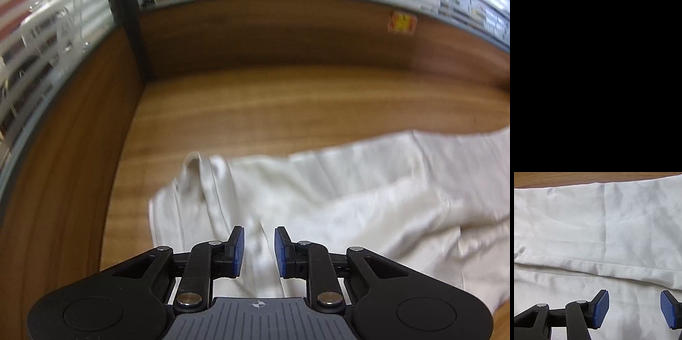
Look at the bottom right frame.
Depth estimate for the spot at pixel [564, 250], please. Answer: 0.265 meters
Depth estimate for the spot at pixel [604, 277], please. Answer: 0.240 meters
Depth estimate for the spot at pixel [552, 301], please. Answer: 0.241 meters
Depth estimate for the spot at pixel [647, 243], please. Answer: 0.243 meters
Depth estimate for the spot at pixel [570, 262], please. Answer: 0.251 meters
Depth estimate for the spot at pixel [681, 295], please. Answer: 0.209 meters
